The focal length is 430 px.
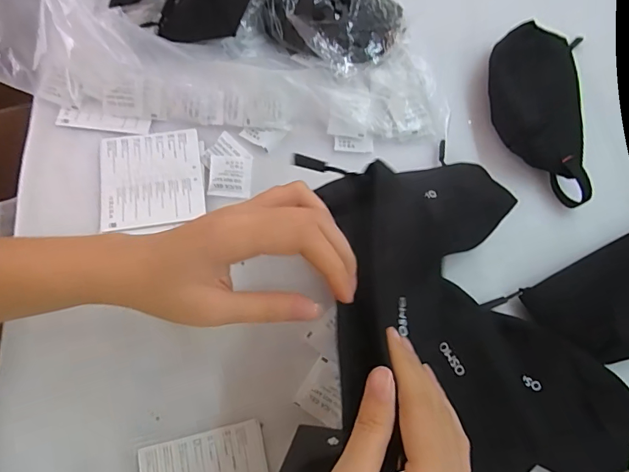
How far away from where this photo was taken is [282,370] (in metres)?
0.342

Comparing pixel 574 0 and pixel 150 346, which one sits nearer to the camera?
pixel 150 346

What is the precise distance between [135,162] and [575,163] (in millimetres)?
422

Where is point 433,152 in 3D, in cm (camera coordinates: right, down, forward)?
(12.1, -8.5, 43.4)

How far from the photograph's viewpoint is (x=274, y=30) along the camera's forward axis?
1.519 ft

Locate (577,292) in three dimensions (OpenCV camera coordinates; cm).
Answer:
(23.1, 5.0, 37.2)

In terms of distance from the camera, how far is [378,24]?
1.458ft

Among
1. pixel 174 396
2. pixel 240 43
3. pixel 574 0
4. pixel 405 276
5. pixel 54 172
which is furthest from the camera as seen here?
pixel 574 0

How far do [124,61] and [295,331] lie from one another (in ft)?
0.910

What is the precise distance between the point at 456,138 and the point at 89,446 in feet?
1.384

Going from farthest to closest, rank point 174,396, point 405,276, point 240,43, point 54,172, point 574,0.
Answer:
point 574,0
point 240,43
point 54,172
point 174,396
point 405,276

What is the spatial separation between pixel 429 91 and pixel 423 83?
11 mm

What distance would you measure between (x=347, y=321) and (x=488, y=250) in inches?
7.85

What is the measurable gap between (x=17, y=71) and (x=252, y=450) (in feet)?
1.334

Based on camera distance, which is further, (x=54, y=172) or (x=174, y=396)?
(x=54, y=172)

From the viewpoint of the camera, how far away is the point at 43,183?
39.3 centimetres

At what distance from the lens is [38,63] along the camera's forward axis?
406 mm

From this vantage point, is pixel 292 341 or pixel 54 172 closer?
pixel 292 341

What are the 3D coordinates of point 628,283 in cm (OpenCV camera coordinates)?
(28.0, 4.2, 38.0)

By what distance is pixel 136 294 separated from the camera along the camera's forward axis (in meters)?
0.239

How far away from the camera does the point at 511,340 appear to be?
0.346 meters

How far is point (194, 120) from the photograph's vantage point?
0.429 metres

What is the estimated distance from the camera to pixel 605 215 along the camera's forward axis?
417 mm
